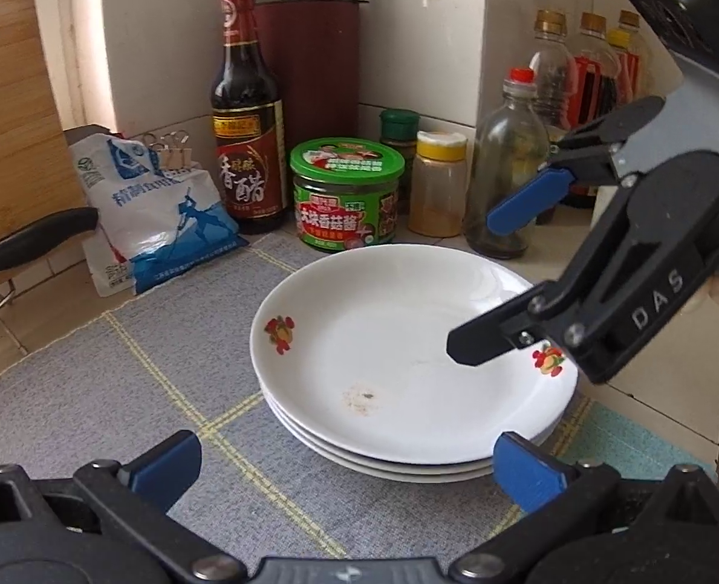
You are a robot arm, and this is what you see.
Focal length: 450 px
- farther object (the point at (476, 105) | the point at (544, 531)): The point at (476, 105).
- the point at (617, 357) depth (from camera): 4in.
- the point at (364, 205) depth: 15in.
